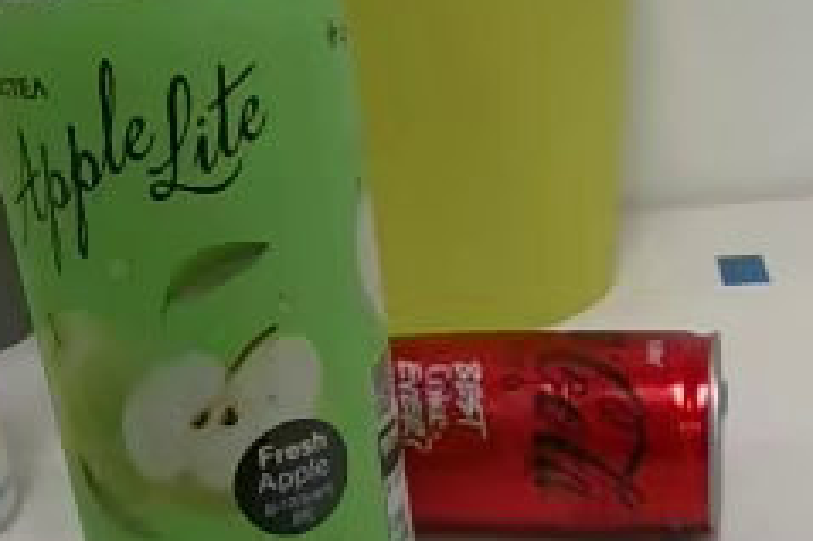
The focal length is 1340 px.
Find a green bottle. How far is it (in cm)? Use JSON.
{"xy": [168, 103], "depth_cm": 20.2}
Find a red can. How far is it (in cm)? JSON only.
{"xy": [518, 430], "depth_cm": 34.4}
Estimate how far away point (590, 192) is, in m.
0.517
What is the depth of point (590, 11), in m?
0.481
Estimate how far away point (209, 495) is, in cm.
23.0
